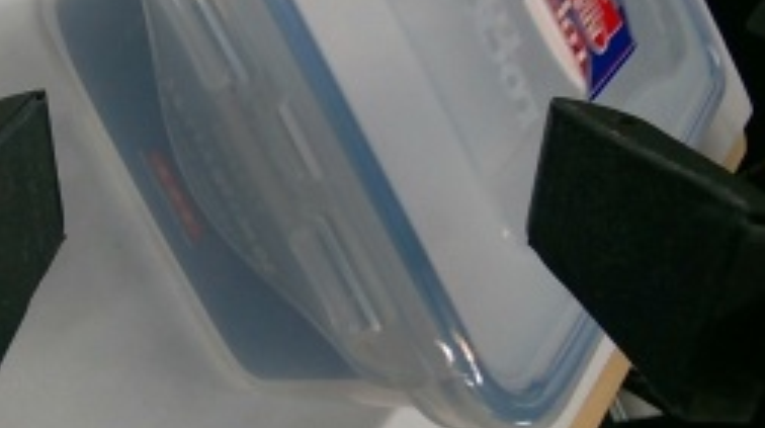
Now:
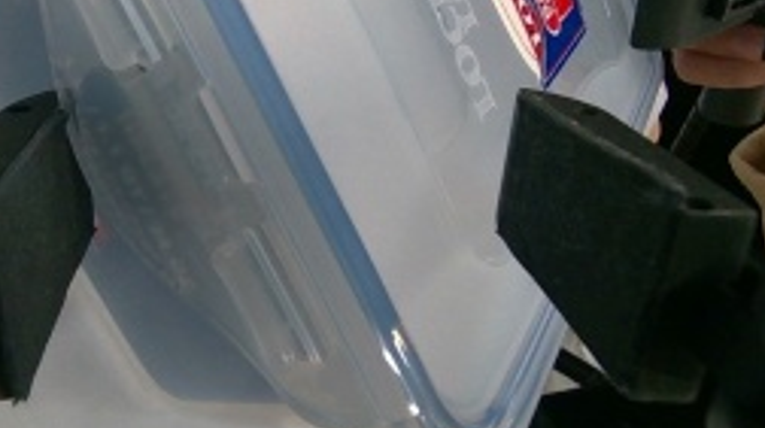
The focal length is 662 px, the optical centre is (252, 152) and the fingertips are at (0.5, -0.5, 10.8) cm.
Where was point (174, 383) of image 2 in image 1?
[256, 363]
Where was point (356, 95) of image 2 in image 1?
[409, 107]
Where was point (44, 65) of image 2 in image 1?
[152, 87]
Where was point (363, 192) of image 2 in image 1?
[415, 189]
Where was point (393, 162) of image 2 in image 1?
[442, 164]
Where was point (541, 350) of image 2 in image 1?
[585, 334]
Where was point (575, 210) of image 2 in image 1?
[617, 223]
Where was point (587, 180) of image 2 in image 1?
[632, 192]
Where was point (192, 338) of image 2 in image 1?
[275, 318]
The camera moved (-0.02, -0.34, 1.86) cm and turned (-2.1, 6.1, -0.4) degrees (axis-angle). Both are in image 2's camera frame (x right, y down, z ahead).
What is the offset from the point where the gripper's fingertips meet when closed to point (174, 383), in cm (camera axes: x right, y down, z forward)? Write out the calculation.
Same point in image 1: (256, 363)
Lens distortion: small
With the camera's turn undone = (256, 363) rotated by (2.1, -6.1, 0.4) degrees = (184, 337)
Shift in y = 337 - 383 = -46 px
Pixels from centre = 337 - 152 = 185 px
Depth = (focal length × move down - pixels from centre × move ahead) / shift = (662 × (-0.34) - 185 × 1.86) / (-46) = (-225.08 - 344.1) / (-46) = -569.18 / (-46) = 12.4 cm
Right of the camera = (x - centre x) × depth / focal length = (174 - 252) × 12.4 / 662 = -1.5 cm
Down from the camera = (y - centre y) × depth / focal length = (383 - 152) × 12.4 / 662 = 4.3 cm
Offset = (right, down, depth) - fingertips = (-1.5, 4.3, 12.4) - (0.5, -0.5, 10.8) = (-2.0, 4.8, 1.6) cm
Would the fingertips close on that exact spot? no
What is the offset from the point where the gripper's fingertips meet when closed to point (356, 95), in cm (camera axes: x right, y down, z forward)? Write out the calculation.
Same point in image 1: (409, 107)
Lens distortion: small
With the camera's turn undone = (409, 107) rotated by (2.1, -6.1, 0.4) degrees = (337, 84)
Shift in x = 337 - 356 = -19 px
Pixels from centre = 337 - 252 = 85 px
Depth = (focal length × move right - pixels from centre × move ahead) / shift = (662 × (-0.02) - 85 × 1.86) / (-19) = (-13.24 - 158.1) / (-19) = -171.34 / (-19) = 9.0 cm
Right of the camera = (x - centre x) × depth / focal length = (356 - 252) × 9.0 / 662 = 1.4 cm
Down from the camera = (y - centre y) × depth / focal length = (95 - 152) × 9.0 / 662 = -0.8 cm
Offset = (right, down, depth) - fingertips = (1.4, -0.8, 9.0) - (0.5, -0.5, 10.8) = (0.9, -0.3, -1.8) cm
Would the fingertips close on that exact spot? yes
